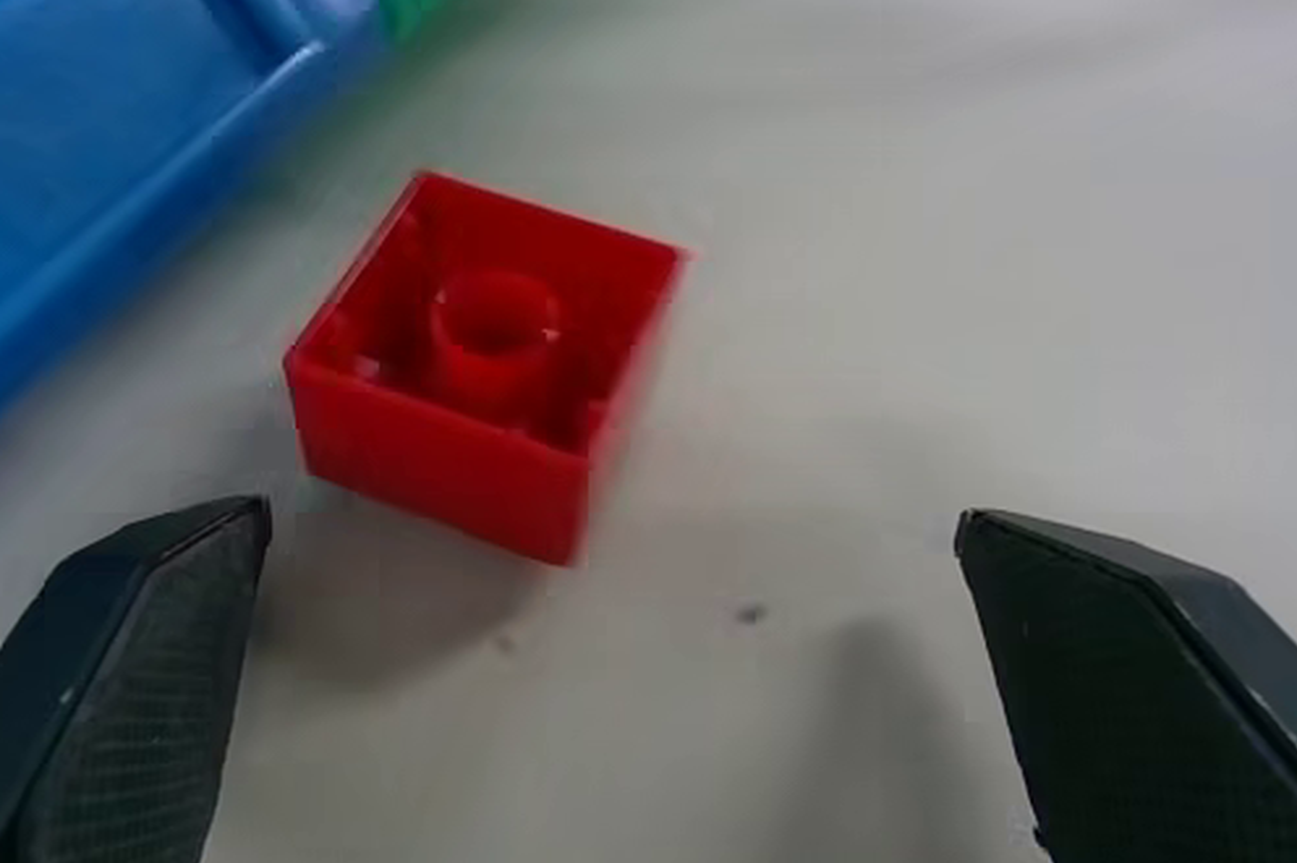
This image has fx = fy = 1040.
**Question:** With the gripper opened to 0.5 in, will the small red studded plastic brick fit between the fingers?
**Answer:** Nope.

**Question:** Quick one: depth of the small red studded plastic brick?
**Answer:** 4.2 in.

